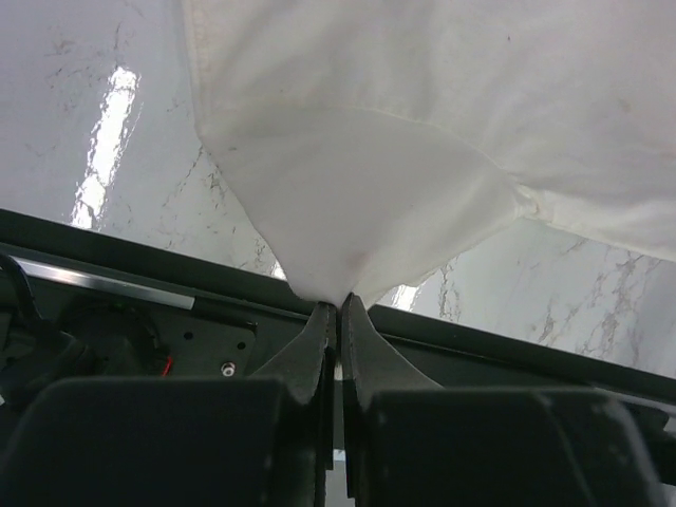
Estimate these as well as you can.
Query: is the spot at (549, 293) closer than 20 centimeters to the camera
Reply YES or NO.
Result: NO
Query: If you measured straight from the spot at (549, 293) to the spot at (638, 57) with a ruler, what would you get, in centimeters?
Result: 22.7 centimeters
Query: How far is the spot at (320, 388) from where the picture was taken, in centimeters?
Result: 7.5 centimeters
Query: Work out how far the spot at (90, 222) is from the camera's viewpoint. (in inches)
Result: 10.5 inches
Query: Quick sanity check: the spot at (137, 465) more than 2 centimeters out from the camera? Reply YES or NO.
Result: YES
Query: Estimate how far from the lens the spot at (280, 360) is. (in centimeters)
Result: 8.9 centimeters
